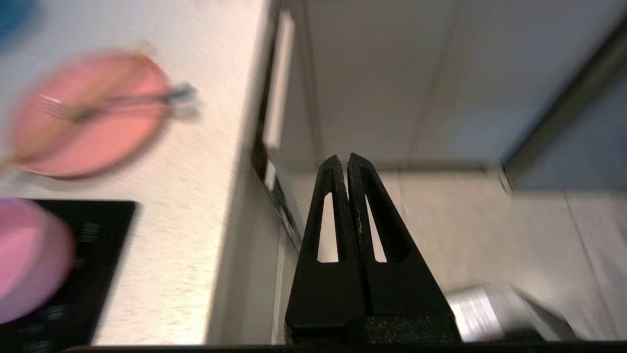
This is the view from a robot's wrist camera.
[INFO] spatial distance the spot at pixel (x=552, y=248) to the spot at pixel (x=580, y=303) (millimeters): 187
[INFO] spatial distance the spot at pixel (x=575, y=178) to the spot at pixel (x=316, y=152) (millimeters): 910
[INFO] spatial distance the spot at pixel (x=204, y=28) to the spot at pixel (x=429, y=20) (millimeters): 476
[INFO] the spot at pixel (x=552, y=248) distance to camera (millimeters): 1114
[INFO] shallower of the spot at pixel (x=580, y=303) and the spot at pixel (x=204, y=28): spot at pixel (x=204, y=28)
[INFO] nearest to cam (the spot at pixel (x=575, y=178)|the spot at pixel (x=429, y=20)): spot at pixel (x=429, y=20)
